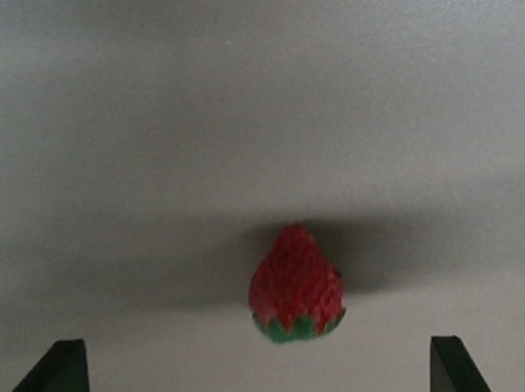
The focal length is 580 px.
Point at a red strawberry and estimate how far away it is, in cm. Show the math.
Position in the image: (297, 290)
Edge pixels: (266, 257), (324, 334)
Apparent span = √((324 − 266)² + (334 − 257)²) = 96 px
True span ≈ 3.0 cm
Depth = focal length × true span / apparent span = 580 × 3.0 / 96 = 18.1 cm
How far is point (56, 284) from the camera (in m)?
0.204
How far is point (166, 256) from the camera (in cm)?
20.2
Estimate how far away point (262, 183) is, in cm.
19.4
